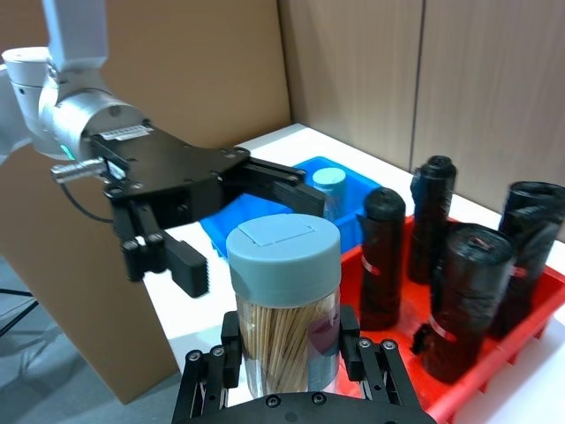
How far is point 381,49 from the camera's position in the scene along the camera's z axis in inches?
23.45

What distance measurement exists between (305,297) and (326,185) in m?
0.383

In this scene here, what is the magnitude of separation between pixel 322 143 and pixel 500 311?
0.547m

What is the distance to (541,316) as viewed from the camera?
0.304 meters

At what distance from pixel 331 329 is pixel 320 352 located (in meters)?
0.011

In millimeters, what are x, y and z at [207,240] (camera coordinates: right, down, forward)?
(-120, 46, 567)

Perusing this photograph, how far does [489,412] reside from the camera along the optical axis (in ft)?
1.014

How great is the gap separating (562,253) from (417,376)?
0.280 meters

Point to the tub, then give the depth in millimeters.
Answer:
[284,309], 130 millimeters

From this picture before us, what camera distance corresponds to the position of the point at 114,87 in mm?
682

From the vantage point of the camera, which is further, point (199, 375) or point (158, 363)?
point (158, 363)

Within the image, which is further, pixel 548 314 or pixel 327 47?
pixel 327 47

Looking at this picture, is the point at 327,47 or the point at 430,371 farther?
the point at 327,47

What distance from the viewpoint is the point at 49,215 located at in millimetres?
696

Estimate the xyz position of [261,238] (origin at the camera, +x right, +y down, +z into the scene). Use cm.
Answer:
(-0.8, 1.0, 13.8)

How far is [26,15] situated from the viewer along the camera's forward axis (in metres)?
0.576

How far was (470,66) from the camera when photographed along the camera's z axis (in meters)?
0.477

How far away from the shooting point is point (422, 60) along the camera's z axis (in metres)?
0.538
